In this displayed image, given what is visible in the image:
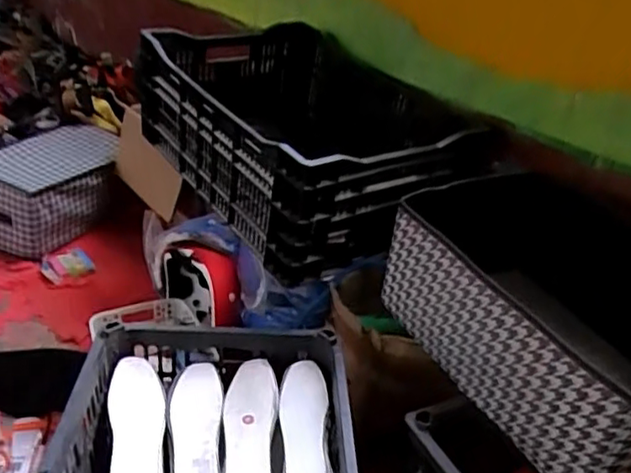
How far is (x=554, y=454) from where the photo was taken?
0.678 m

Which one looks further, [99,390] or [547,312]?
[547,312]

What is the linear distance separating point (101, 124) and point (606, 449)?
1.755m

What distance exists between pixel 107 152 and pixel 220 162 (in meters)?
1.070

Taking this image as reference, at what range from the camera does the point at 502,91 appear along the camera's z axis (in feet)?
3.789

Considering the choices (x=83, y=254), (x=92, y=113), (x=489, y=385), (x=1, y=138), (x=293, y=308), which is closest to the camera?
(x=489, y=385)

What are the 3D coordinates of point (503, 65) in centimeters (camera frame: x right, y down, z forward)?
(34.0, -31.0, 111.9)

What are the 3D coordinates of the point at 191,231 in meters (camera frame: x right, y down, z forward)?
(-0.260, -0.011, 1.295)

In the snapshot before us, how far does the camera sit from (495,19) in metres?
1.060

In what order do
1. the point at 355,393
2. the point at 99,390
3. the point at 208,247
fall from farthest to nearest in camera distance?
1. the point at 208,247
2. the point at 355,393
3. the point at 99,390

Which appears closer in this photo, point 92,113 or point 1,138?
point 92,113

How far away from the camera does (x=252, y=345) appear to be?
0.919 metres

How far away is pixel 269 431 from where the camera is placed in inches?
32.73

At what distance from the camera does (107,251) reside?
1598mm

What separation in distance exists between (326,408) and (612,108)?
65.4 cm

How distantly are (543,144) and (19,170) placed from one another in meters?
1.483

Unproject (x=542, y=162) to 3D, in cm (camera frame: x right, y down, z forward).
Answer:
(39.0, -12.8, 106.5)

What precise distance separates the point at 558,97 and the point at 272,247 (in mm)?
622

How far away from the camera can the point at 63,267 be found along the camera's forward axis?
1570 millimetres

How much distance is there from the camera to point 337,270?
104.6 cm

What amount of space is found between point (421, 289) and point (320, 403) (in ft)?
0.680

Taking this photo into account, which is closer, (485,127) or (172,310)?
(485,127)

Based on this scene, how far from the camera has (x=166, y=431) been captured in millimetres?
819
